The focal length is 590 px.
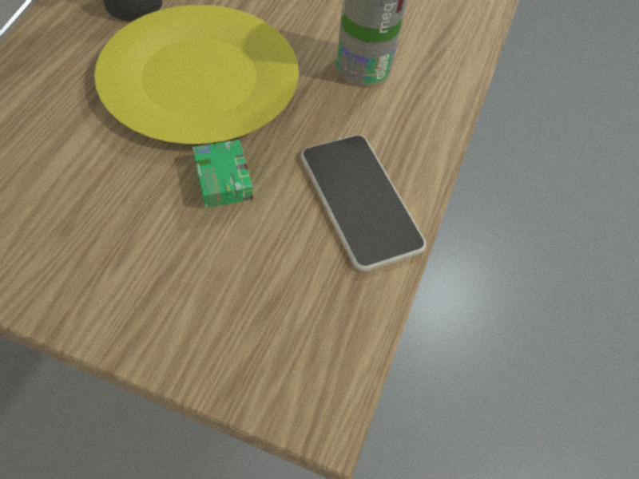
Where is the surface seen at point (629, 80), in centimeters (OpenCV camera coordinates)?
(111.7, -57.5, 213.5)

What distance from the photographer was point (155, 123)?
611 millimetres

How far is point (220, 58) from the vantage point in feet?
2.236

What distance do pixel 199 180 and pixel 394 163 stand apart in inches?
7.95

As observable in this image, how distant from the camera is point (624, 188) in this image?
1856 mm

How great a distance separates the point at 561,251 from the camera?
1.710 meters

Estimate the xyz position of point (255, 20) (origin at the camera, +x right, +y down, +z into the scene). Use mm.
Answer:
(-76, -262, 707)

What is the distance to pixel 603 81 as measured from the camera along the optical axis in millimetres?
2123

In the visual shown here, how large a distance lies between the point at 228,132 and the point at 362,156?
0.458 feet

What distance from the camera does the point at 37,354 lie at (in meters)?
1.432

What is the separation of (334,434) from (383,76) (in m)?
0.403

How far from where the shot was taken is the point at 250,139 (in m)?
0.625

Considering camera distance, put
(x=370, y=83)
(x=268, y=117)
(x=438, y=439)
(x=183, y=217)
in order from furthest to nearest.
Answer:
(x=438, y=439)
(x=370, y=83)
(x=268, y=117)
(x=183, y=217)

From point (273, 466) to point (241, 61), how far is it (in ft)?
3.183

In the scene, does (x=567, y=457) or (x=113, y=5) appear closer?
(x=113, y=5)

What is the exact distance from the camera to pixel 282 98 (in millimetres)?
641

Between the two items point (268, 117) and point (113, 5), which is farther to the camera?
point (113, 5)

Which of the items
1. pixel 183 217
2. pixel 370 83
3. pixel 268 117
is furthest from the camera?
pixel 370 83

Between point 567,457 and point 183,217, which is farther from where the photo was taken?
point 567,457

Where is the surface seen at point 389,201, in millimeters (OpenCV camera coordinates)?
(69, -37, 584)

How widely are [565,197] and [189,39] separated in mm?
1450

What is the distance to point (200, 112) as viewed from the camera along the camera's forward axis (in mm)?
635

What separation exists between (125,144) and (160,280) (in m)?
0.168
